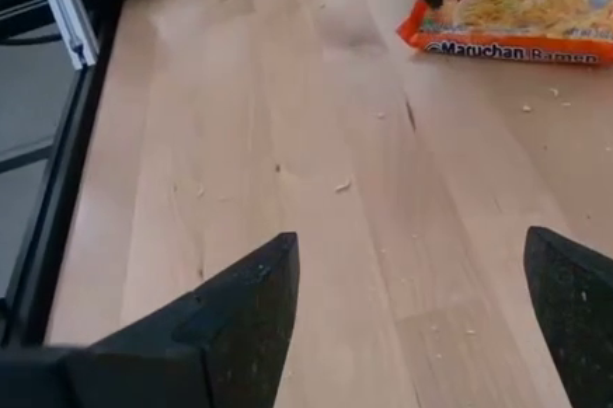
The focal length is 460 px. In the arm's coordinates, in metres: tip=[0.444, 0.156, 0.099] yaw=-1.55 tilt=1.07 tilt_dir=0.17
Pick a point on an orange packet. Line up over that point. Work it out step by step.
Orange packet: at (523, 4)
Spot straight below the gripper: (458, 381)
Offset right in the picture ≈ 0.071 m
Offset up in the picture ≈ 0.218 m
Picture right, in the arm's axes = (cos(yaw), sin(yaw)) = (cos(-1.55), sin(-1.55)) = (0.021, -1.000)
Picture up, in the arm's axes = (-sin(yaw), cos(yaw)) = (1.000, 0.021)
Move = offset right * picture right + offset up * picture up = 0.071 * (0.021, -1.000) + 0.218 * (1.000, 0.021) = (0.219, -0.066) m
New position = tip + move = (0.444, 0.156) + (0.219, -0.066) = (0.663, 0.090) m
Length of the move = sqrt(0.219^2 + (-0.066)^2) = 0.229 m
Lined up already (within 0.02 m)? 0.229 >= 0.02, so no
